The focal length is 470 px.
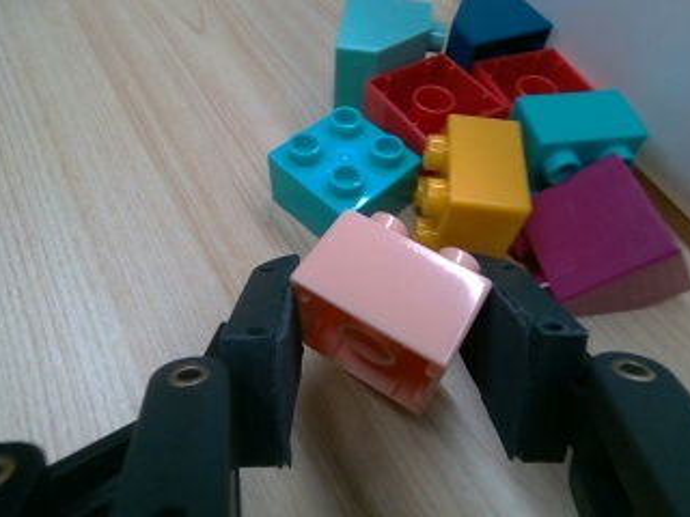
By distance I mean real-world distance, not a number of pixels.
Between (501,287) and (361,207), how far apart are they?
0.050 meters

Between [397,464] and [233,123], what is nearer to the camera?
[397,464]

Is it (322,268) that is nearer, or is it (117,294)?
(322,268)

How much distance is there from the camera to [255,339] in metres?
0.069

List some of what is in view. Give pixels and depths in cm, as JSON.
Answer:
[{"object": "pink brick", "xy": [389, 309], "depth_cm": 7.9}]

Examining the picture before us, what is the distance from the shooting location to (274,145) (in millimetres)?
159

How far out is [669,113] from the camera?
5.20 inches

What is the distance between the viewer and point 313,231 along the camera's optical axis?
138mm

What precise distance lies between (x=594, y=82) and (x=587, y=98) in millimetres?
25

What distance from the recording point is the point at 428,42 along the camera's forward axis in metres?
0.151

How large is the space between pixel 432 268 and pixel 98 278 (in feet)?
0.310

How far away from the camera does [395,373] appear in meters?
0.083

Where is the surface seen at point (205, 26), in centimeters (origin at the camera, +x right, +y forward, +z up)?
(-5.8, 19.4, 9.7)

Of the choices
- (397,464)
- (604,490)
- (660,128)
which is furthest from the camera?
(660,128)

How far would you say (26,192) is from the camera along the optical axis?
142mm

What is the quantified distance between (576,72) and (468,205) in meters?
0.081

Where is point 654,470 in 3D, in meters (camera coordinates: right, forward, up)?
(0.033, 0.050, -0.023)

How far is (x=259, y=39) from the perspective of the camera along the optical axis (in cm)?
19.1
